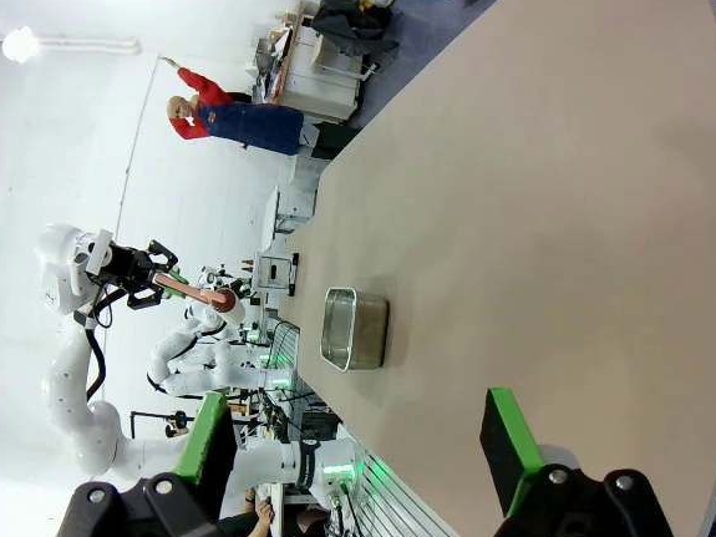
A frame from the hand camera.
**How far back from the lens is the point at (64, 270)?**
About 0.73 m from the camera.

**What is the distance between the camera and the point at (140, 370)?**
About 4.76 m.

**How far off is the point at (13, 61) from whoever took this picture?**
Its depth is about 3.92 m.

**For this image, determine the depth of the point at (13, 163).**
4.06 m, roughly.

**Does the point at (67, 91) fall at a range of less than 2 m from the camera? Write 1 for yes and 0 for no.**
0

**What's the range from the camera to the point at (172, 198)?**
It's roughly 4.90 m from the lens.

